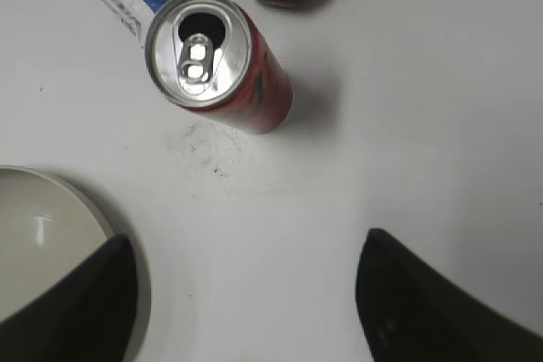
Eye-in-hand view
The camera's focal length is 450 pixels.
### Is the plate @ (x=27, y=228) to your left, gripper-wise? (Y/N)
Y

### Is the can @ (x=212, y=64) leftward or rightward of the gripper?
Left, no doubt.

### Is the can @ (x=212, y=64) still farther away than 0.07 m along the line the tool tip is pointing? (Y/N)
Y

### how far is the plate @ (x=27, y=228) in front of gripper along the direction its pointing
In m, please.
0.240 m along the approach axis.

